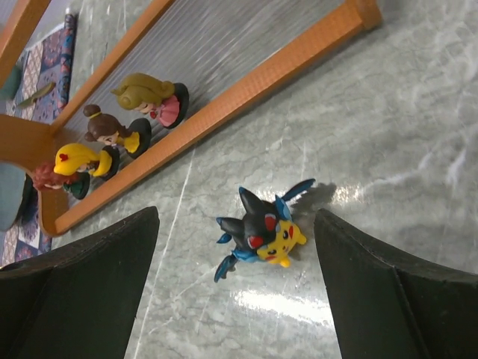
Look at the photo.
Work out how far the toy near (140, 93) is from the camera's viewpoint. In cm, please. Round it. -> Approx. 25 cm.
Could you estimate how far the red-haired figurine near (75, 183) is from the fingertips of the gripper in cm? Round it. -> Approx. 32 cm.
Check whether the end effector's approach axis comes within 4 cm of the toy near (140, 93). Write 1 for yes and 0 for no. -> 0
